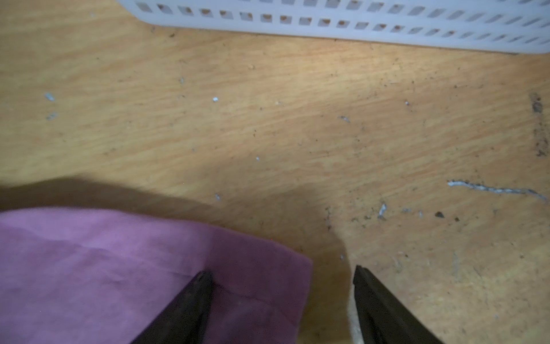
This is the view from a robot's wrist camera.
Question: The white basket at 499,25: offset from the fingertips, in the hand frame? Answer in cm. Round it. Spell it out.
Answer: twelve centimetres right / eleven centimetres up / seven centimetres forward

